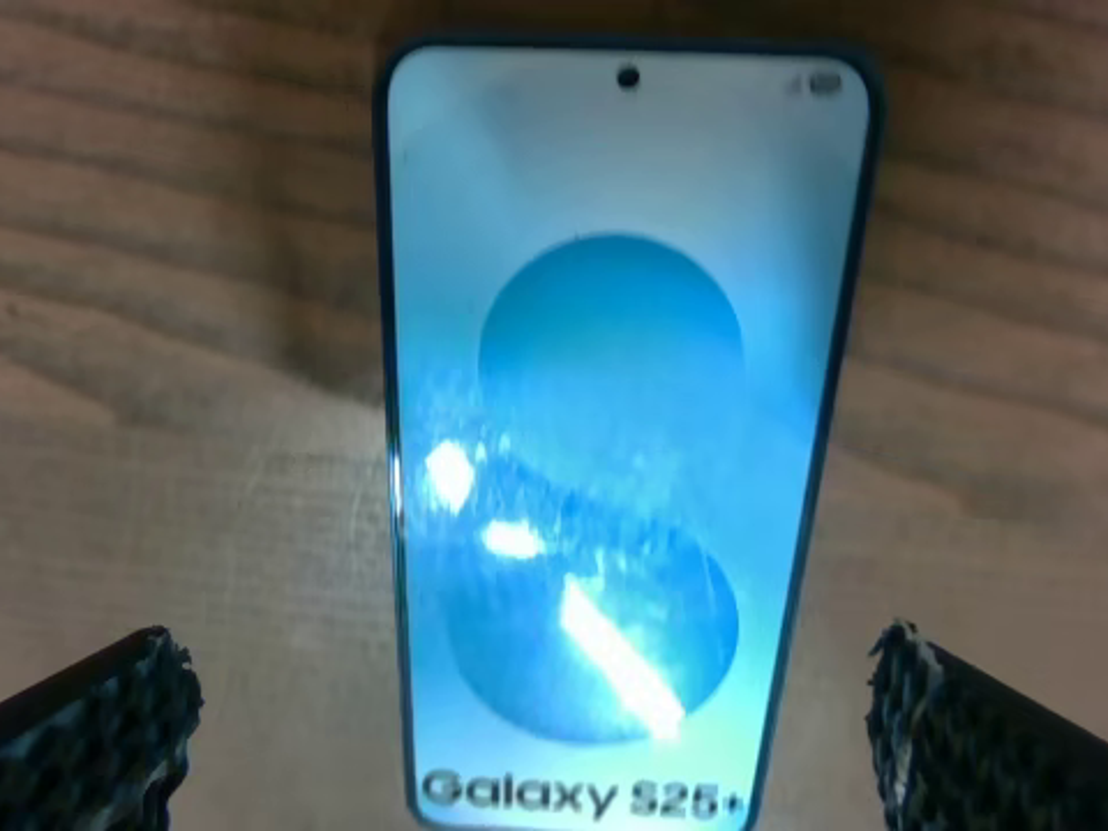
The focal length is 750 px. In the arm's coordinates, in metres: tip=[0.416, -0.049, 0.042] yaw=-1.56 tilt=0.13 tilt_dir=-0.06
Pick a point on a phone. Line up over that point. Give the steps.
Phone: pixel (629, 181)
Where the gripper would land: (532, 528)
Gap right in the image ≈ 0.014 m
Gap up in the image ≈ 0.060 m
Image right, in the arm's axes = (cos(yaw), sin(yaw)) = (cos(-1.56), sin(-1.56)) = (0.011, -1.000)
Image up, in the arm's axes = (-sin(yaw), cos(yaw)) = (1.000, 0.011)
Move = gap right * image right + gap up * image up = 0.014 * (0.011, -1.000) + 0.060 * (1.000, 0.011) = (0.060, -0.013) m
Goal = tip + move = (0.416, -0.049) + (0.060, -0.013) = (0.476, -0.062) m
Distance to move = sqrt(0.060^2 + (-0.013)^2) = 0.061 m
Lined up before the move (within 0.02 m)? 0.061 >= 0.02, so no
